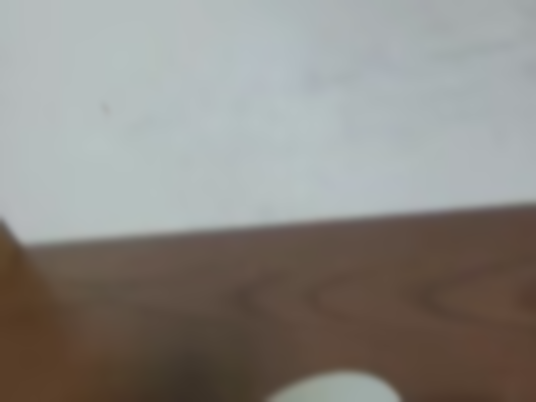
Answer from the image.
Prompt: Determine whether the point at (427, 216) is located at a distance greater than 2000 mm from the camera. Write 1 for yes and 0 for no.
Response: 0

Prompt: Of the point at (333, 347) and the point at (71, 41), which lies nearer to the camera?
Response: the point at (333, 347)

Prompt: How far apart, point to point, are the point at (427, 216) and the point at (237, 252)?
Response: around 215 mm

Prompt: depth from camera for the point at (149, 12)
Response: around 798 mm

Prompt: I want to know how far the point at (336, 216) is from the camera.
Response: around 835 mm

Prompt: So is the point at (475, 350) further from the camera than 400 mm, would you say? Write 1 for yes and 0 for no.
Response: 1

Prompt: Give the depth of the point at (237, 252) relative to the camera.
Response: around 886 mm

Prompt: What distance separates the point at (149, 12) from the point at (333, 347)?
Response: around 351 mm

